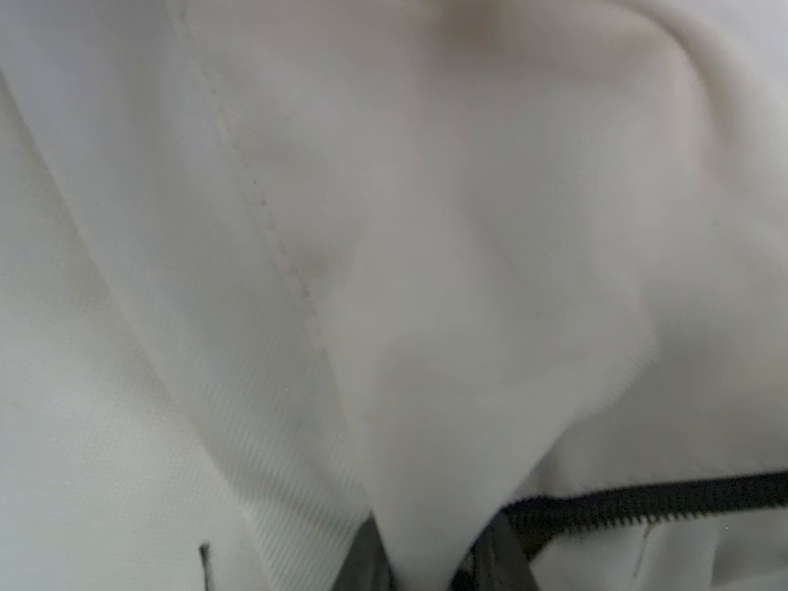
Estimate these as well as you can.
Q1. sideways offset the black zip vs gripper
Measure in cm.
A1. Right 2.3 centimetres

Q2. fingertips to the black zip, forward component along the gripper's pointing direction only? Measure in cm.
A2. 0.8 centimetres

